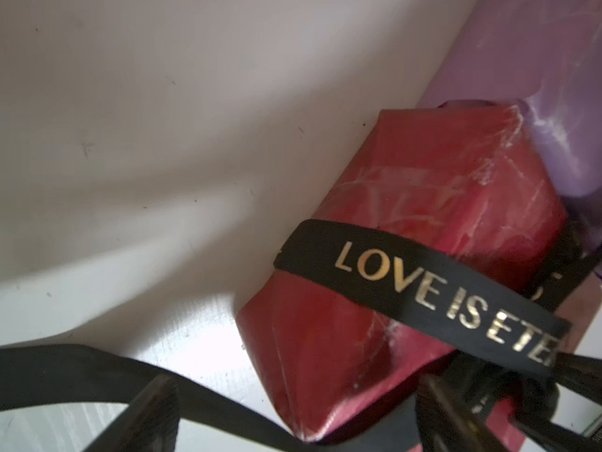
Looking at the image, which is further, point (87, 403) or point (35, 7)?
point (87, 403)

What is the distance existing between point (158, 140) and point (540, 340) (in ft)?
0.53

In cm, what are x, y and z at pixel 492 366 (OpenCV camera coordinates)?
(7.5, 5.1, 12.6)

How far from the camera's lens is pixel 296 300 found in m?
0.12

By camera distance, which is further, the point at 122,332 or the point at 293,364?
the point at 122,332

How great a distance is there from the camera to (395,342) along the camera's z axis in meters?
0.10

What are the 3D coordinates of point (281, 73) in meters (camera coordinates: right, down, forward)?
(-0.009, -0.067, 0.144)

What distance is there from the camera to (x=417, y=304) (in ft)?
0.33

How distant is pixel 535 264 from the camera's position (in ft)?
0.43

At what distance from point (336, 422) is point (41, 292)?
0.391 ft

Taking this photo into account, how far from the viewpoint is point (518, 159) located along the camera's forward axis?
0.12 metres

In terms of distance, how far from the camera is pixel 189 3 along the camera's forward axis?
0.12 m

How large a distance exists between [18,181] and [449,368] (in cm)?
17.0

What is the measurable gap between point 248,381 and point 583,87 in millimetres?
195

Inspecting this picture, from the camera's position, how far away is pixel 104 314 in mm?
133

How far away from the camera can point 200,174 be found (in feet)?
0.45

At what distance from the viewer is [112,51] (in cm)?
11.6

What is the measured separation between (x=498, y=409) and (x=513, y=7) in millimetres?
183

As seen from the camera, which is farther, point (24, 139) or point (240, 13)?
point (240, 13)

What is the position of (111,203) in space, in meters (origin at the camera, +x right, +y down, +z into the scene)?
(-0.077, -0.009, 0.126)

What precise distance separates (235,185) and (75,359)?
94 mm
